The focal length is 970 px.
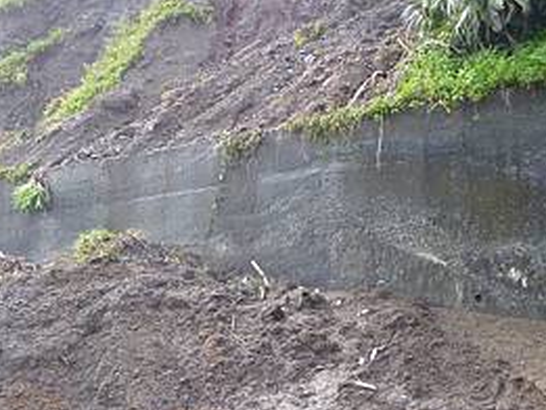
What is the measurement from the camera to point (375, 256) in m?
7.43

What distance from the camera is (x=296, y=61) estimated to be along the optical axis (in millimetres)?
10009

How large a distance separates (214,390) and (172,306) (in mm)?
1193

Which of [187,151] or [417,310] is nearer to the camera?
[417,310]

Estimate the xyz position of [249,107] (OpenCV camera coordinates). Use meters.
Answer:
(-0.23, -0.97, 9.60)

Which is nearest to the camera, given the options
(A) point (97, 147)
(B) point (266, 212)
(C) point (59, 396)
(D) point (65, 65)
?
(C) point (59, 396)

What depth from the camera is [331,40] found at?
32.6 feet

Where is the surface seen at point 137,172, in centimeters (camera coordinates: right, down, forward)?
(-138, -34, 993)

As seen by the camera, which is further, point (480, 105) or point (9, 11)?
point (9, 11)

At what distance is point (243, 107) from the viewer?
9.67 metres

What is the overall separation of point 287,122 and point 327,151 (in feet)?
2.15

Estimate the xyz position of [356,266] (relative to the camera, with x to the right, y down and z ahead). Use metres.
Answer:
(0.65, 0.47, 7.55)

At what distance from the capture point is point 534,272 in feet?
21.1

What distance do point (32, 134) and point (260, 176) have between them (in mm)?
5341

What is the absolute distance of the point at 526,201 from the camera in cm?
655

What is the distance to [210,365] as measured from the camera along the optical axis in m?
6.43

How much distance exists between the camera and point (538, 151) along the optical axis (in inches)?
257

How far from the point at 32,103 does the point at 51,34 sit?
1.42 meters

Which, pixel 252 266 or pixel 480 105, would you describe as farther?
pixel 252 266

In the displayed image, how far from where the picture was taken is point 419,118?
7.25 m

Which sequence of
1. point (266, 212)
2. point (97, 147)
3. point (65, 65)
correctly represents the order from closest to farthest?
1. point (266, 212)
2. point (97, 147)
3. point (65, 65)

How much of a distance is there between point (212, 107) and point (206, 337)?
3.94m

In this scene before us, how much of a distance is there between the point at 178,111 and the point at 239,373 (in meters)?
4.86
